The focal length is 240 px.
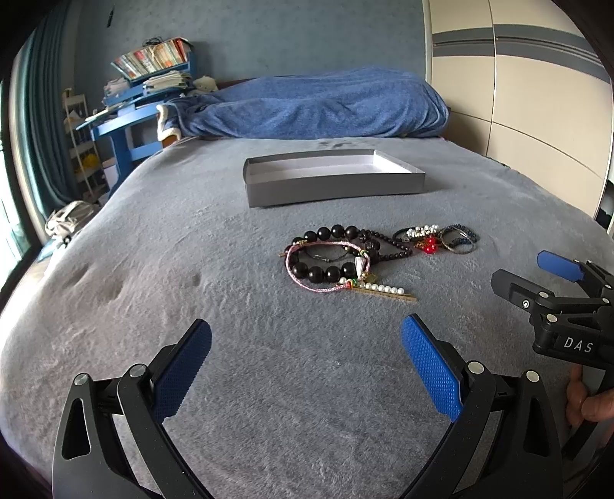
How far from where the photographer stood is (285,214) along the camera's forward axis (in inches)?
12.23

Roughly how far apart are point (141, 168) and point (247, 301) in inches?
24.64

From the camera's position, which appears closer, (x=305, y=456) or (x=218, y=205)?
(x=305, y=456)

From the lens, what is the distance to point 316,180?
1.028 feet

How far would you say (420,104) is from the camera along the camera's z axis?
0.84m

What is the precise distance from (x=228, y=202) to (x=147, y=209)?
0.16m

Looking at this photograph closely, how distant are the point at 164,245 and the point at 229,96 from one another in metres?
1.20

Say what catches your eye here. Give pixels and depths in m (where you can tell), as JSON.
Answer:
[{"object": "open grey box", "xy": [334, 184], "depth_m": 0.323}, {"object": "black bead bracelet", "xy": [329, 272]}, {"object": "blue blanket", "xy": [315, 108], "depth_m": 0.895}, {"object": "pink cord bracelet", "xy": [303, 282]}, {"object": "pearl clip", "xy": [384, 289], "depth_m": 0.187}, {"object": "wardrobe", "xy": [537, 96]}]

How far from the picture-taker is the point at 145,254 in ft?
0.80

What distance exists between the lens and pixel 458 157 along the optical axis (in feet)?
2.16

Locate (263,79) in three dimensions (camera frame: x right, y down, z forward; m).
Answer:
(-0.243, -0.959, 1.031)

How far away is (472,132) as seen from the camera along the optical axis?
1.23m

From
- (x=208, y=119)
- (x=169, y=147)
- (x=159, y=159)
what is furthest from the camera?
(x=208, y=119)

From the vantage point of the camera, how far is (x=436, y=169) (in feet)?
1.68

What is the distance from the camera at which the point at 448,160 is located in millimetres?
609

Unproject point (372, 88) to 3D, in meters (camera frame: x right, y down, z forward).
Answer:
(0.317, -0.802, 0.913)

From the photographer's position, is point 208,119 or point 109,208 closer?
point 109,208

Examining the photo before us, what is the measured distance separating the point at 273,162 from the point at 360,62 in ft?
5.55
